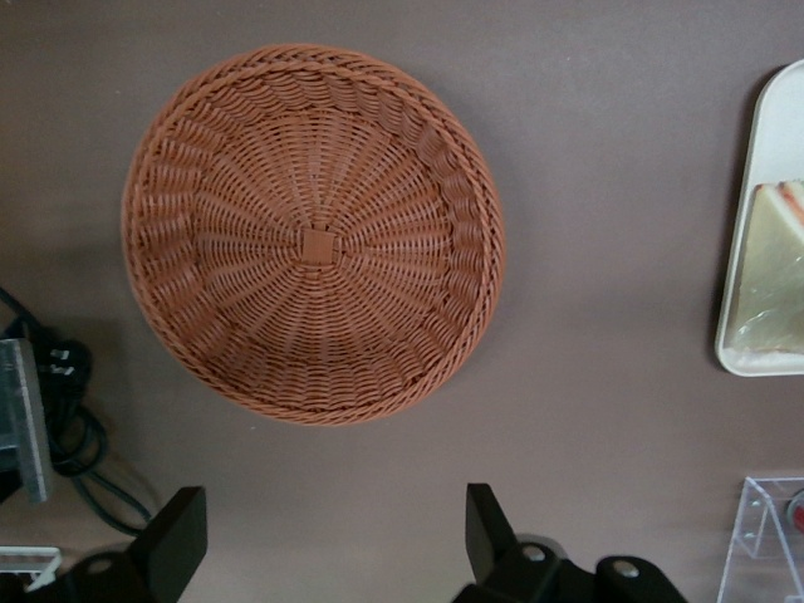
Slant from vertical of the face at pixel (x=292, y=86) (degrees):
30
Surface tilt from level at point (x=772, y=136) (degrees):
2
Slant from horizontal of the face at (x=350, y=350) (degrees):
0
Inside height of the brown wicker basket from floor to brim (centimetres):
4.4
